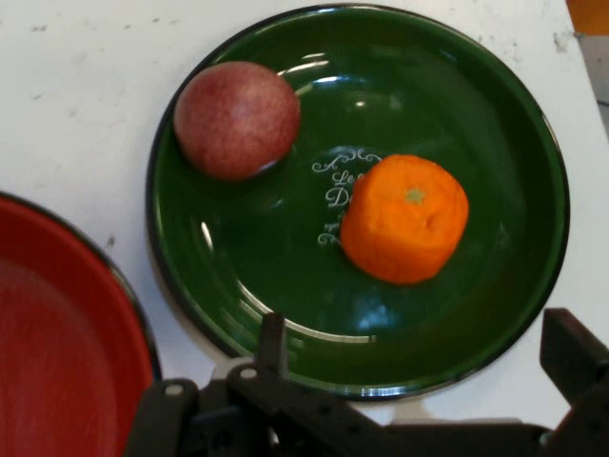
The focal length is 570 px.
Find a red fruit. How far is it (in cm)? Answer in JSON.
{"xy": [235, 120], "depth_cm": 28.6}
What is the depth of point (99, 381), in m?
0.29
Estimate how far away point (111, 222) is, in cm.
32.7
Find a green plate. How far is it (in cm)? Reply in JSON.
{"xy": [476, 95], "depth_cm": 34.9}
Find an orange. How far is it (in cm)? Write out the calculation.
Position in the image: (405, 219)
Edges: (382, 280), (427, 160)
Span in the image = sqrt((427 - 382)**2 + (280 - 160)**2) = 128 px
Actual span ~ 6.9 cm
Distance = focal length * actual span / span in the image = 570 * 6.9 / 128 = 30.7 cm
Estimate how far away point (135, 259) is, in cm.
32.0
